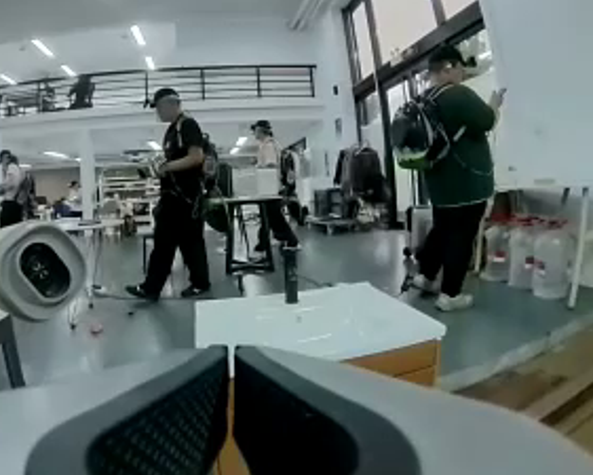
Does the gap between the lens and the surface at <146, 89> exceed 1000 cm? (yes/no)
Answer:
no
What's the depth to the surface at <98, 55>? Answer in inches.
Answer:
approximately 213.1 in
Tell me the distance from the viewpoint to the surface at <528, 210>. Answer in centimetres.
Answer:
approximately 236.6 cm
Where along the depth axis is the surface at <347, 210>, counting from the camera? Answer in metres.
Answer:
approximately 5.513 m
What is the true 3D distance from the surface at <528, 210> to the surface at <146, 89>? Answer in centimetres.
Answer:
approximately 651.7 cm
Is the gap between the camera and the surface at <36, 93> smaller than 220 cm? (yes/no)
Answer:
no
